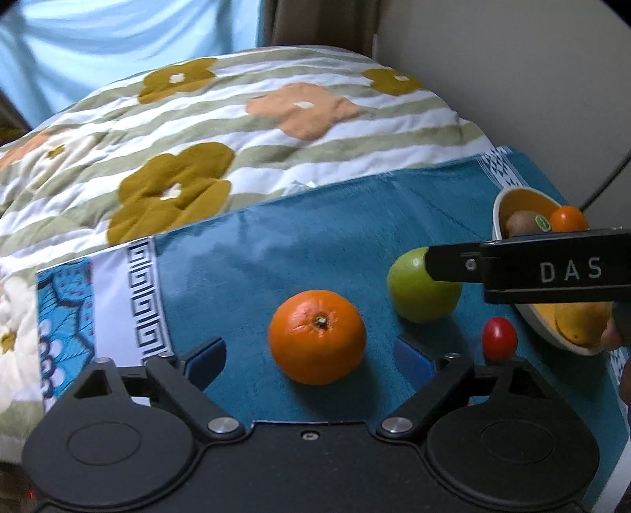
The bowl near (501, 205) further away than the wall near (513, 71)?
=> No.
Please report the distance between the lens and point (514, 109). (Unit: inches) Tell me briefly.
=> The camera sees point (514, 109) at a depth of 26.0 in.
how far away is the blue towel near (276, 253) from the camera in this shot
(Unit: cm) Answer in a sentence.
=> From the lens, the blue towel near (276, 253) is about 22.6 cm away.
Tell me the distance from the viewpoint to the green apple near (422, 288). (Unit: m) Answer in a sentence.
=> The green apple near (422, 288) has a depth from the camera of 0.175 m.
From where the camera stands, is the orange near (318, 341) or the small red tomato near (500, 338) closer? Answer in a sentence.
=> Of the two, the orange near (318, 341) and the small red tomato near (500, 338), the one nearest the camera is the orange.
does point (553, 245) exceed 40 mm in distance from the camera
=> Yes.
